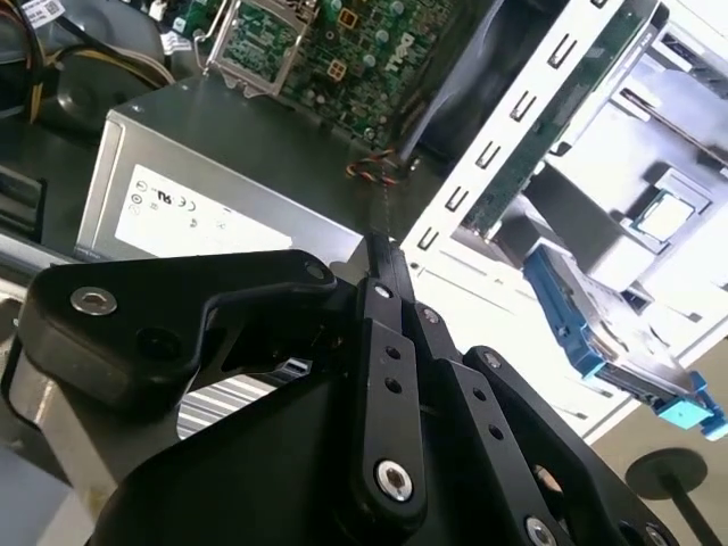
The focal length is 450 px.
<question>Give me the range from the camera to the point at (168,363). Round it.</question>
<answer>7 cm</answer>
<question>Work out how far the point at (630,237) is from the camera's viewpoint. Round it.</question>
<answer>24 cm</answer>
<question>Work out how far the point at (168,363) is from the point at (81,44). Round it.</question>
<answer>33 cm</answer>
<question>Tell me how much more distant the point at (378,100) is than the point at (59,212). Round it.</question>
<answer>8 cm</answer>
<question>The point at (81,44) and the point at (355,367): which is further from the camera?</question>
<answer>The point at (81,44)</answer>
